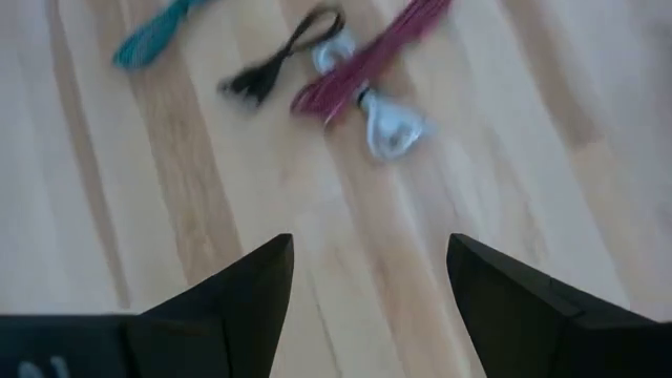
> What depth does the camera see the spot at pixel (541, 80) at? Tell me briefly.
The camera sees the spot at pixel (541, 80) at a depth of 0.269 meters.
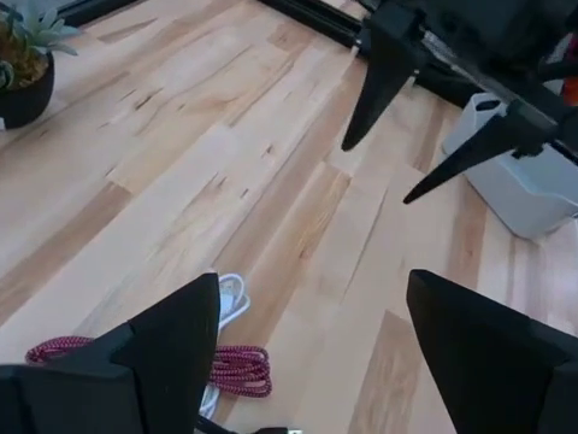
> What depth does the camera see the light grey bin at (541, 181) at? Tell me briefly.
The camera sees the light grey bin at (541, 181) at a depth of 0.577 meters.
